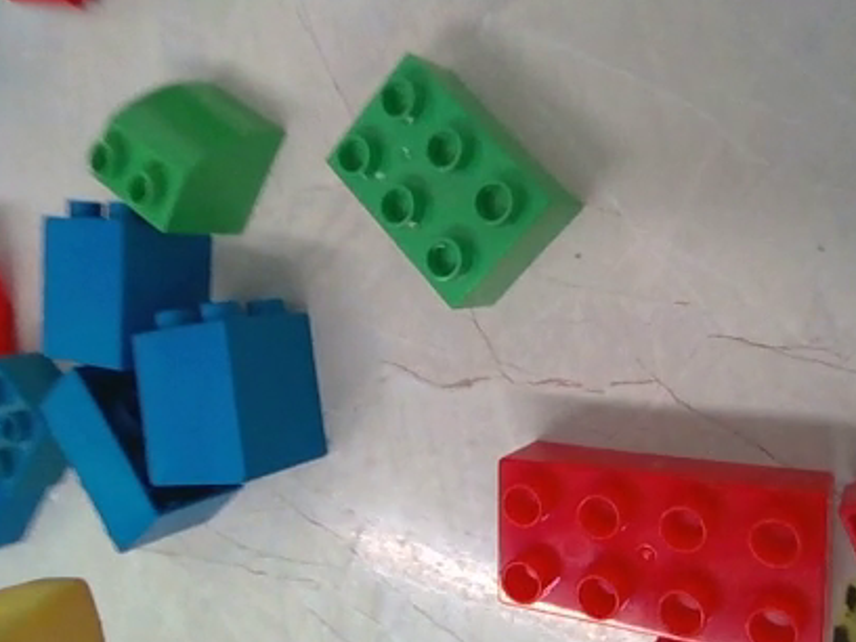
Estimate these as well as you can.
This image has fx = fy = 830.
Measuring horizontal pixel position from the image's left edge, is the green oblong lego located at (447, 181) farther from that edge than the red studded plastic brick located at (699, 550)?
no
If a strip of tape covers one side edge of the picture far enough to hide the green oblong lego located at (447, 181) but not the red studded plastic brick located at (699, 550), which edge is it on: left or right?
left
